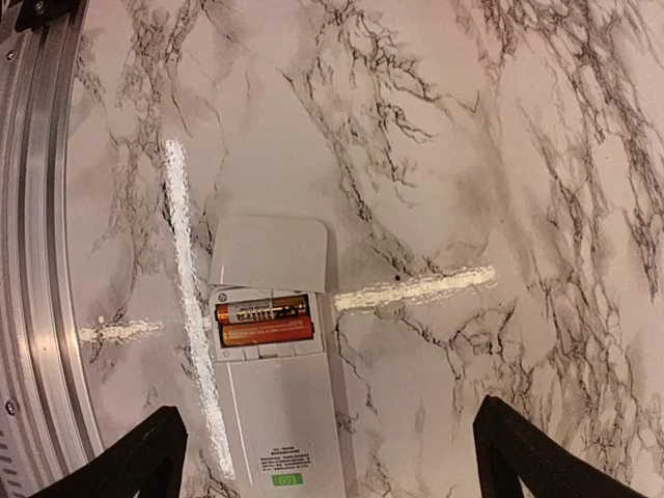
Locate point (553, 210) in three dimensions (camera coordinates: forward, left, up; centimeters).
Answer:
(18.6, -14.0, 2.2)

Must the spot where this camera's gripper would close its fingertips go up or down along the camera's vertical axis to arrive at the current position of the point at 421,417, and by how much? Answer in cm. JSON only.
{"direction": "down", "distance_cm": 4.1}

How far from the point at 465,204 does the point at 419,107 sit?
0.062 m

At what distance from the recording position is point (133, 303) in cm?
17.6

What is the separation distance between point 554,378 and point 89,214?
0.295 meters

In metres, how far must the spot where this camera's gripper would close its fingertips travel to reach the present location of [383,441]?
0.098

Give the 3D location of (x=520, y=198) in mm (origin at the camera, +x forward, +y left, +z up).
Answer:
(186, -115, 28)

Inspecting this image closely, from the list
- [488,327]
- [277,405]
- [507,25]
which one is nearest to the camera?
[277,405]

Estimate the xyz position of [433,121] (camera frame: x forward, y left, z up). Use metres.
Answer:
(0.190, -0.062, 0.071)

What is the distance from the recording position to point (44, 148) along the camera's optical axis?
7.26 inches

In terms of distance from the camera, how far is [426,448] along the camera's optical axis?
6.72 inches

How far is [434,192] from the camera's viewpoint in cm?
18.5

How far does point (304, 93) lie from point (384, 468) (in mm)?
214

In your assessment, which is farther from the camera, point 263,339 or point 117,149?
point 117,149

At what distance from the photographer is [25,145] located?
0.184 m

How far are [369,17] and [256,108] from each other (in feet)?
0.321

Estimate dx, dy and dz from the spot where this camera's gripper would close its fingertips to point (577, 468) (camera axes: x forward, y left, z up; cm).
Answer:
(-4.2, -5.1, 0.4)

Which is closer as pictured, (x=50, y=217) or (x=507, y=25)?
(x=50, y=217)

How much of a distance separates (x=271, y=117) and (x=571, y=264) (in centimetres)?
19.8

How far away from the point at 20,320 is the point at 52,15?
243 millimetres

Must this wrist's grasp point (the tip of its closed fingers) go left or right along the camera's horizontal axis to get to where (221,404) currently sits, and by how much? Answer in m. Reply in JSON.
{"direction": "left", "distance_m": 0.052}

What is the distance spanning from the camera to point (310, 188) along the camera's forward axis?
0.184m

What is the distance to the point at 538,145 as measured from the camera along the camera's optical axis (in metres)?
0.190

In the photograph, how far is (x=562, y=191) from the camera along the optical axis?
0.615 ft

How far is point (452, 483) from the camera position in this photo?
168 mm

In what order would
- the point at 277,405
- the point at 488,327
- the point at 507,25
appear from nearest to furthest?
the point at 277,405, the point at 488,327, the point at 507,25

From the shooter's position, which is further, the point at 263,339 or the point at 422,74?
the point at 422,74
